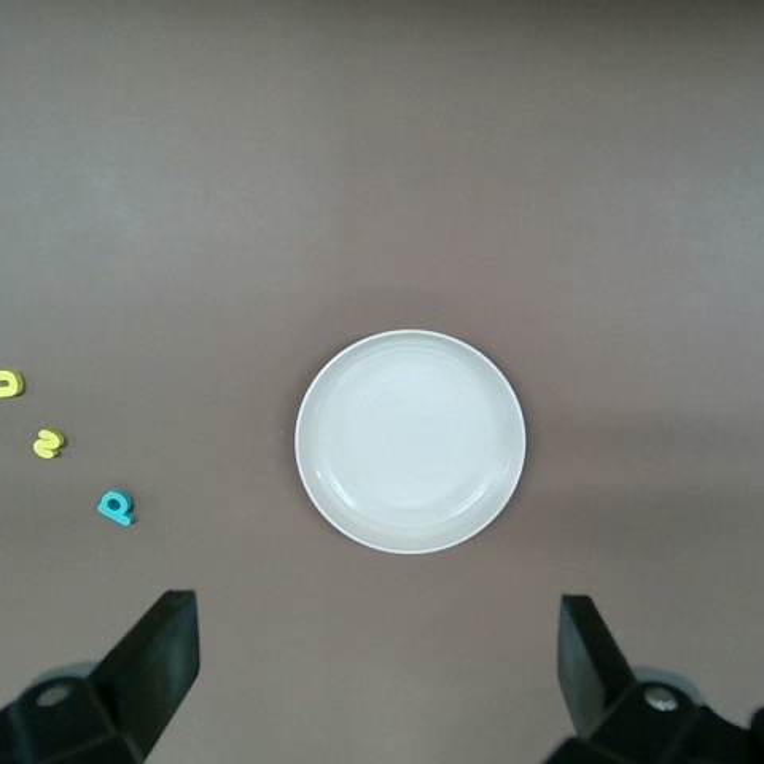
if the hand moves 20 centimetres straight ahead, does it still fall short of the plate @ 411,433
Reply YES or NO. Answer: YES.
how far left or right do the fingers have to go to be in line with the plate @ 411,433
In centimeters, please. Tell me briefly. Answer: Maybe 0.3 centimetres right.
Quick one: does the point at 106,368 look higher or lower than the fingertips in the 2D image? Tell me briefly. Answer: The point at 106,368 is higher in the 2D image.
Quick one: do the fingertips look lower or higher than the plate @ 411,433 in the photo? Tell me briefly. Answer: In the photo, the fingertips appear lower than the plate @ 411,433.
